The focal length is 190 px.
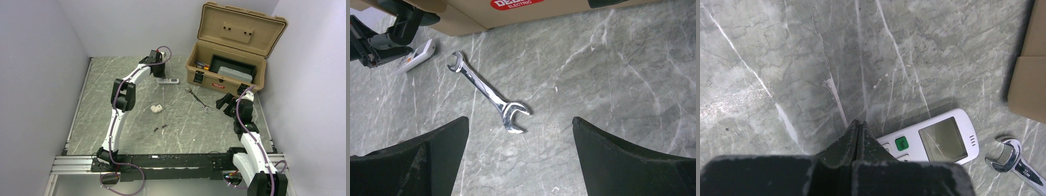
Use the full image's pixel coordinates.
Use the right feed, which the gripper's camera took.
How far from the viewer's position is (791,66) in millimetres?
127

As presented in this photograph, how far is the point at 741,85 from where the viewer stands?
119mm

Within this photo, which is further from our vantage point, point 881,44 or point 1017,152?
point 1017,152

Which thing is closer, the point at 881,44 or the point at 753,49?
the point at 753,49

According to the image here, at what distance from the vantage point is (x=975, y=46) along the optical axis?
174 mm

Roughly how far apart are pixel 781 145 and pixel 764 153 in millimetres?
13

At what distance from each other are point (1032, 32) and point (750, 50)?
22.8cm

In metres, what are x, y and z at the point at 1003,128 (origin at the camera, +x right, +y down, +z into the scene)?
(0.144, 0.034, 0.212)

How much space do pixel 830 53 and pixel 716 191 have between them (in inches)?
4.47

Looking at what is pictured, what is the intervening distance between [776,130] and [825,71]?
5.4cm

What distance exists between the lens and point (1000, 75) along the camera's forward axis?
0.192 meters

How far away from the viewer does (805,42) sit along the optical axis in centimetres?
12.6

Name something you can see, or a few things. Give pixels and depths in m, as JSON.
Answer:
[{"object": "flat white remote control", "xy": [941, 137], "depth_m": 0.159}]

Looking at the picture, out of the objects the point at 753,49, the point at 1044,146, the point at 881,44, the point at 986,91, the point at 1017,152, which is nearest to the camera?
the point at 753,49

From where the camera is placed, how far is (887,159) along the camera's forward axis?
0.261 feet

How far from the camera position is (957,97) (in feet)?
0.591

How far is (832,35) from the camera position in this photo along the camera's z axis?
13.1 cm

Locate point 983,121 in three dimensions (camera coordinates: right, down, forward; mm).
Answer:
(115, 25, 199)
